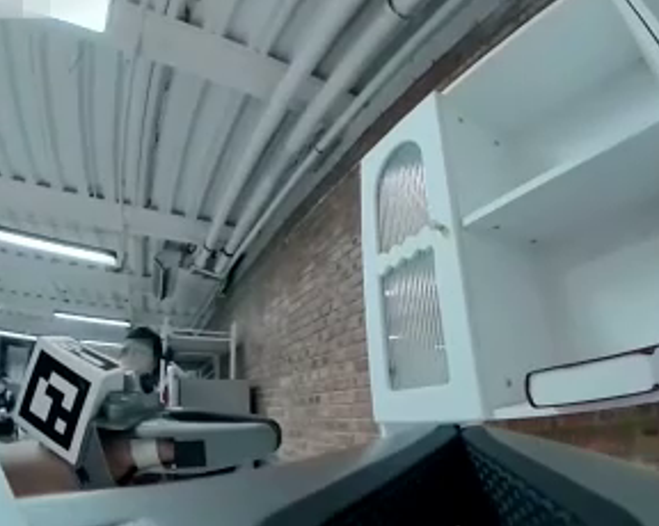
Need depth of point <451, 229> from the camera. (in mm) approximately 547 mm
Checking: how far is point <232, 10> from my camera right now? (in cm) approximately 154.7 cm
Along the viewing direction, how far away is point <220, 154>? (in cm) approximately 264.0 cm
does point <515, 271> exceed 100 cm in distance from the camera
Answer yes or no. no
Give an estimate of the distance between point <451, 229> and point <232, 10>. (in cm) approximately 167.9 cm
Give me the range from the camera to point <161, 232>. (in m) approximately 3.574 m
